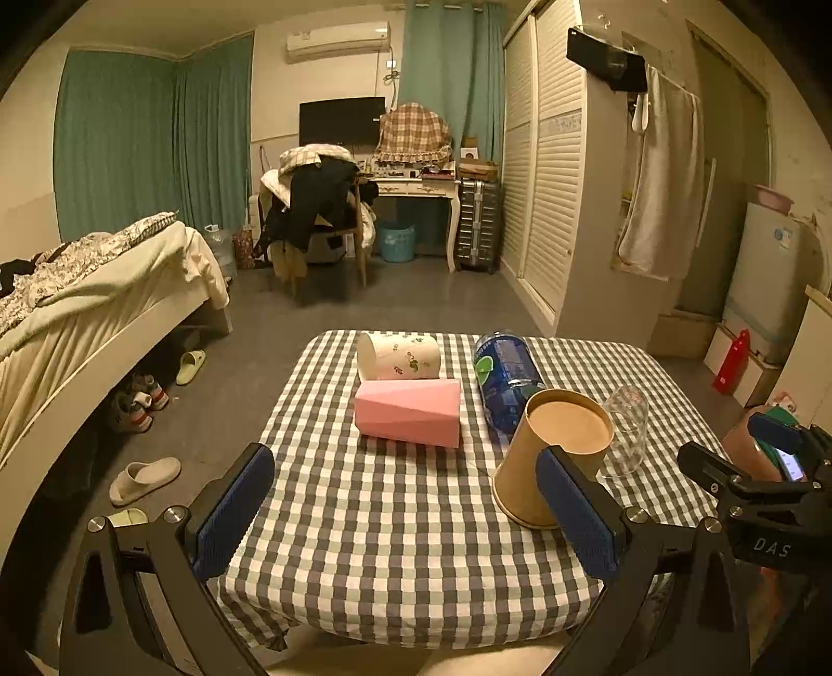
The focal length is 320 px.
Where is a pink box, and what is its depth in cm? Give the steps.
Pixel: (420, 412)
Opposite edges: (354, 411), (459, 413)
Apparent size = √((459 − 354)² + (413 − 411)²) = 105 px
Actual size ≈ 9.4 cm
Depth = focal length × actual size / apparent size = 320 × 9.4 / 105 = 28.6 cm
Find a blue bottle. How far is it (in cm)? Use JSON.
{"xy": [509, 378], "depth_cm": 28.7}
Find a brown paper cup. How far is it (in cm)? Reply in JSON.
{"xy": [564, 418], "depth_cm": 21.7}
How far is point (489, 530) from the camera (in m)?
0.216
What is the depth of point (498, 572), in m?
0.184
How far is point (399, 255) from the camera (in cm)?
250.6
